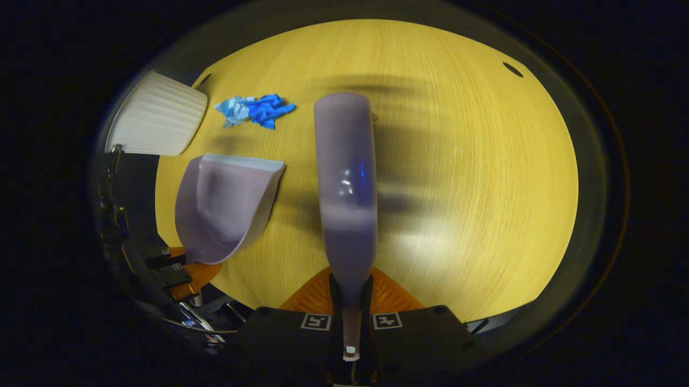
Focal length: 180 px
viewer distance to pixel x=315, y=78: 188 millimeters.
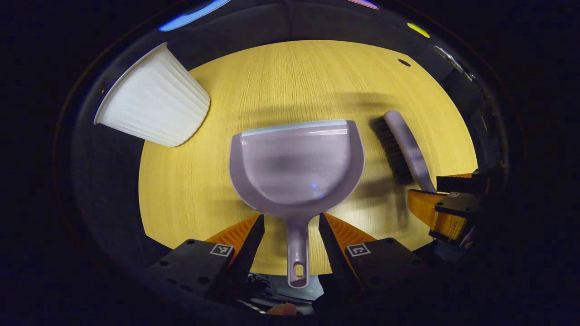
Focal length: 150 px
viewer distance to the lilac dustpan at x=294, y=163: 171 millimeters.
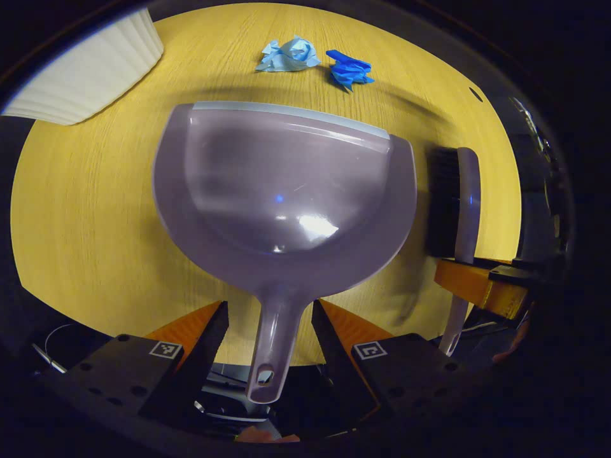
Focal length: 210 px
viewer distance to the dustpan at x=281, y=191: 147 millimeters.
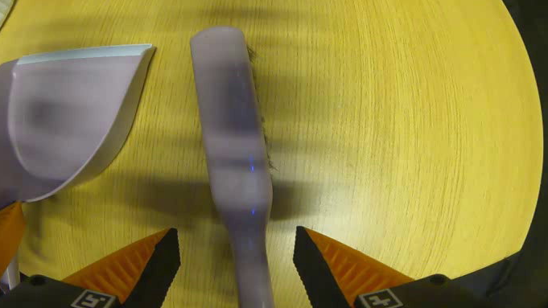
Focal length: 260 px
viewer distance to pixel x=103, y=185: 169 millimeters.
